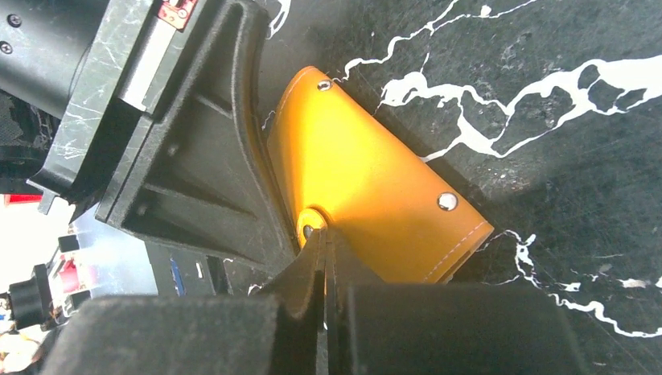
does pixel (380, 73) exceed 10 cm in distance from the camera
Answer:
Yes.
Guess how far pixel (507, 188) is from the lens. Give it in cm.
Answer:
11.5 cm.
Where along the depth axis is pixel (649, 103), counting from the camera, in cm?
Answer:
8.9 cm.
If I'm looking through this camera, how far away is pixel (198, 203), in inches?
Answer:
5.5 in.
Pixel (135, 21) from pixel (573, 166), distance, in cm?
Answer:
13.4 cm.
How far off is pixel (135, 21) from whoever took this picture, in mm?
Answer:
99 mm.
